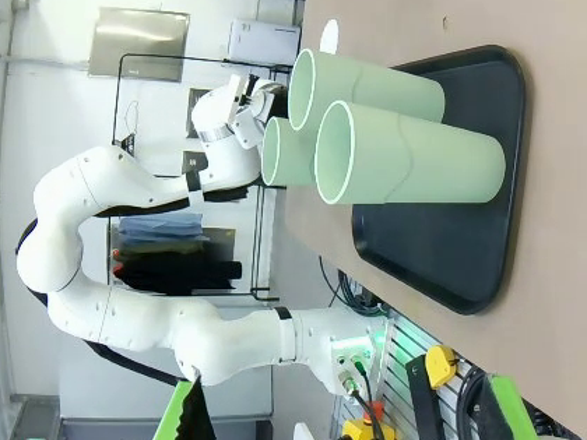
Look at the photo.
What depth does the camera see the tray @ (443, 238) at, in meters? 0.53 m
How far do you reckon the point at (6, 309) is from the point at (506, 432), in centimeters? 480 cm
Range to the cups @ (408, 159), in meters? 0.40 m
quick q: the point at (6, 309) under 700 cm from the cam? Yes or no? yes
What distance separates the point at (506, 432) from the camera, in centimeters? 11 cm
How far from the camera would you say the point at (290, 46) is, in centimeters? 413 cm
